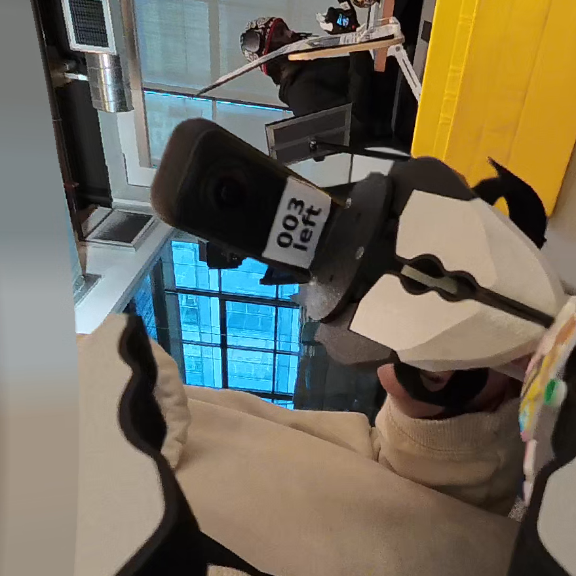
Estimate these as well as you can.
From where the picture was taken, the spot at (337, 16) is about 68.9 inches away.
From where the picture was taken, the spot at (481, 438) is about 11.8 inches away.
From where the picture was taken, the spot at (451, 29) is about 21.7 inches away.
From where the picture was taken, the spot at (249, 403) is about 17.8 inches away.
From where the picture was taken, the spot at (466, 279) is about 6.4 inches away.
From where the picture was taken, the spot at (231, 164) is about 9.2 inches away.
